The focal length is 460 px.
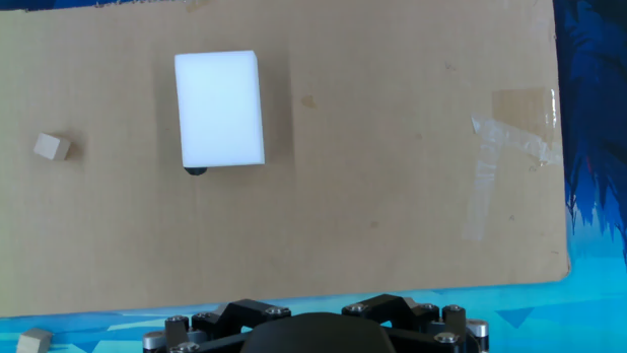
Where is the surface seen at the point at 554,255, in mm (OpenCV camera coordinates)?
(233, 76, 440)

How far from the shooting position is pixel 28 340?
424 mm

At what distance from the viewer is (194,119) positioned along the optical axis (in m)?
0.403

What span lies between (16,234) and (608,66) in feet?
1.935

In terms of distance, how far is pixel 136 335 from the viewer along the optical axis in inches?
17.40

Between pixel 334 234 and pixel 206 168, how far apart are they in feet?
0.449

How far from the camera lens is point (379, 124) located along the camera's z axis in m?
0.439

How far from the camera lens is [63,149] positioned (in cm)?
42.7

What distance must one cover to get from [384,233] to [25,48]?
1.254ft

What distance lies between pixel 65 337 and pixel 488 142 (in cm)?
44.8

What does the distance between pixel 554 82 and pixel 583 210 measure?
12.8 centimetres

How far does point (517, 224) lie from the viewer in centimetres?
44.0

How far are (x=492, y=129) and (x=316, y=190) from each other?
0.179 metres

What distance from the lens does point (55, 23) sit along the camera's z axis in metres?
0.439

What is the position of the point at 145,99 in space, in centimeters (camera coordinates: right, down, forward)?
(-15.9, -7.2, 43.8)

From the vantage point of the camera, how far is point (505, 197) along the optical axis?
1.442ft

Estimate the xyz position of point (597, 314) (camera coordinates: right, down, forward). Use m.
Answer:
(0.280, 0.137, 0.448)

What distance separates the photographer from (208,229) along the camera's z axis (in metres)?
0.438
